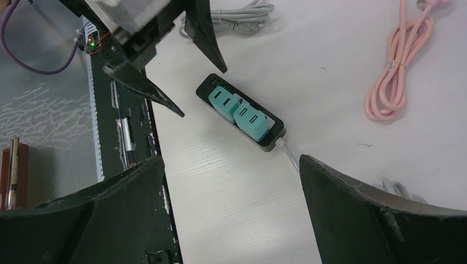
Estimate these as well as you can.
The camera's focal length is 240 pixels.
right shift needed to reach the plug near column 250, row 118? yes
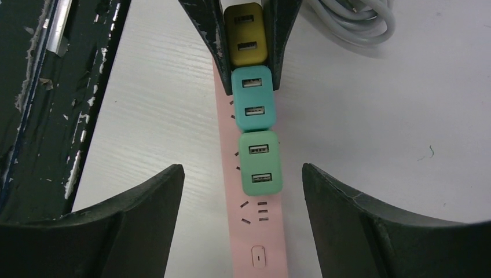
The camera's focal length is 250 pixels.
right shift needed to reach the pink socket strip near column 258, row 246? yes
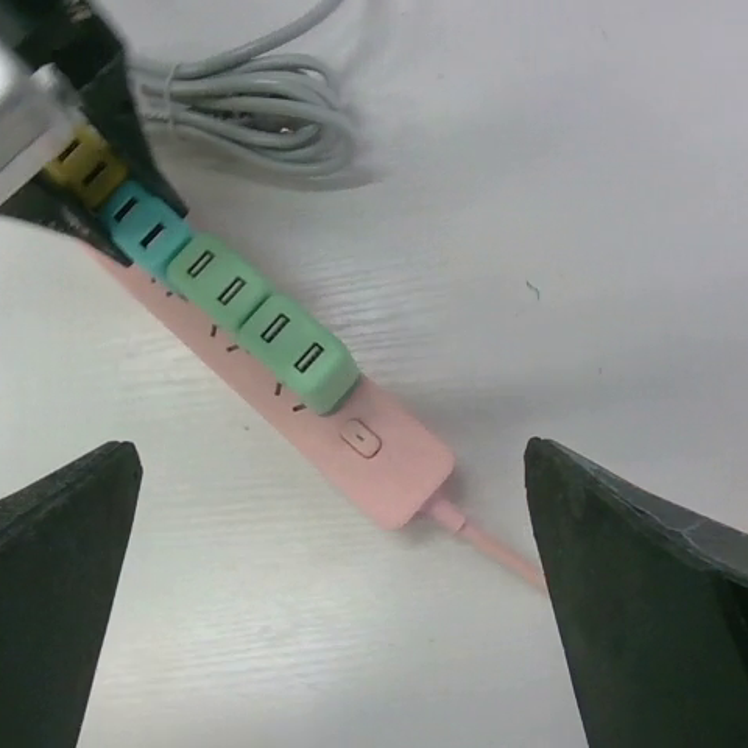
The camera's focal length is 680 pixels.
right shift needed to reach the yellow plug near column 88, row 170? no
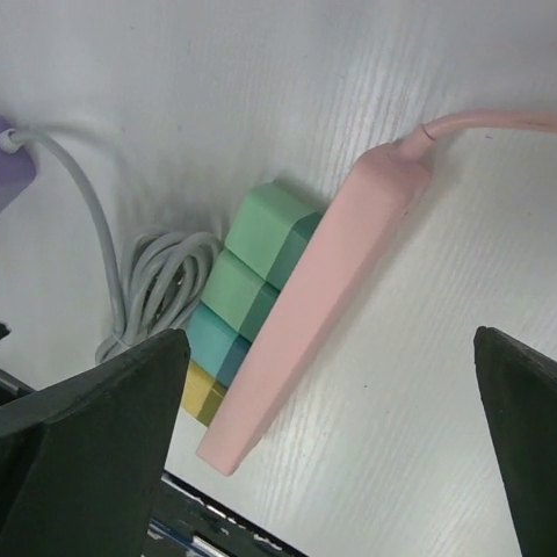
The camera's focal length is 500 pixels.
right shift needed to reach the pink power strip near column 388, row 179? yes
